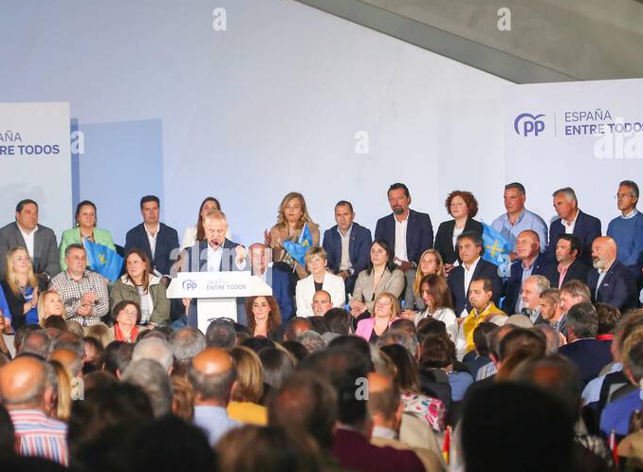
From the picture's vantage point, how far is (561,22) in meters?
11.2

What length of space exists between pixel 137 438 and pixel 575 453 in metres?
0.98

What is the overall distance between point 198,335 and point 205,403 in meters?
1.33

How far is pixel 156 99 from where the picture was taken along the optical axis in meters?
11.3

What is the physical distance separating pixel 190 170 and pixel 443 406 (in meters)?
7.13

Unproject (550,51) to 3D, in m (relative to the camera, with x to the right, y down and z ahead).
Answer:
(2.05, -1.65, 11.18)

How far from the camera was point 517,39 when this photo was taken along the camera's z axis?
11.2m

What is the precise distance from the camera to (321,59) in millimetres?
11382

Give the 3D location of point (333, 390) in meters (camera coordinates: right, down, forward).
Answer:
(0.03, 0.41, 3.19)

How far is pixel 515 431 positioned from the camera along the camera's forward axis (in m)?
2.57

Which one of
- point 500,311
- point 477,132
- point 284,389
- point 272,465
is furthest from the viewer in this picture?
point 477,132

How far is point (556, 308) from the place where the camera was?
704 cm

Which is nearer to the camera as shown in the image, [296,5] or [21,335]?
[21,335]

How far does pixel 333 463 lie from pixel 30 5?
9207mm

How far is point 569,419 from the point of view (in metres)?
2.60

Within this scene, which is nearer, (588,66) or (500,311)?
(500,311)

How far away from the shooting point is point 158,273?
9341mm

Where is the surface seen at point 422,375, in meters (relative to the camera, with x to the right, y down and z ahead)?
(0.42, 0.58, 5.00)

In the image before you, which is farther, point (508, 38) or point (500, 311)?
point (508, 38)

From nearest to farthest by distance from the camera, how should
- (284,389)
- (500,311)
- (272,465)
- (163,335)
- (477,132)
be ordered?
(272,465) → (284,389) → (163,335) → (500,311) → (477,132)

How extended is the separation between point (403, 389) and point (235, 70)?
7.45 metres

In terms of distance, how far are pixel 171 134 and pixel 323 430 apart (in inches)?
332

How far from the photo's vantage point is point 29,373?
11.8 feet
